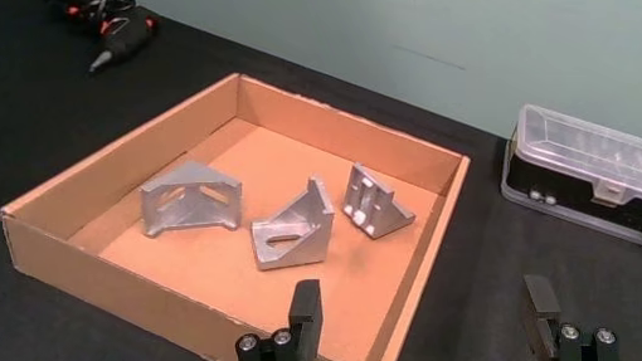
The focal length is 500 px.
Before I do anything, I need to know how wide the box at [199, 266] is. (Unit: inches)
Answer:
7.9 inches.
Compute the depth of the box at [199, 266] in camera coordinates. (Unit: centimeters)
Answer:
28.0 centimeters.
